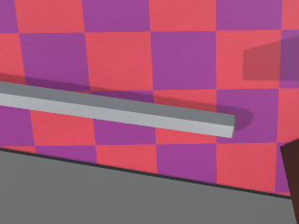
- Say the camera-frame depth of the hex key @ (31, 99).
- Roughly 14.7 cm
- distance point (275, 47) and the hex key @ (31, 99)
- Roughly 5.9 cm
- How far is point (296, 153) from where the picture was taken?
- Roughly 14.7 cm
